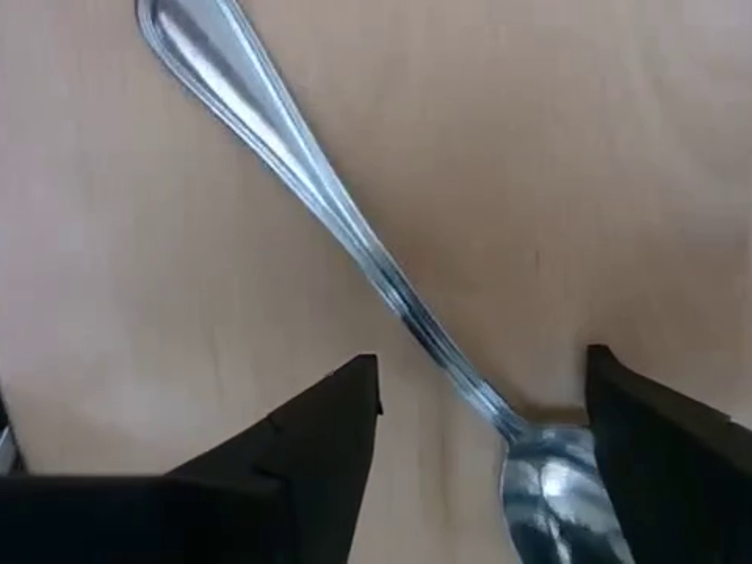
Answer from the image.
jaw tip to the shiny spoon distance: 8.6 cm.
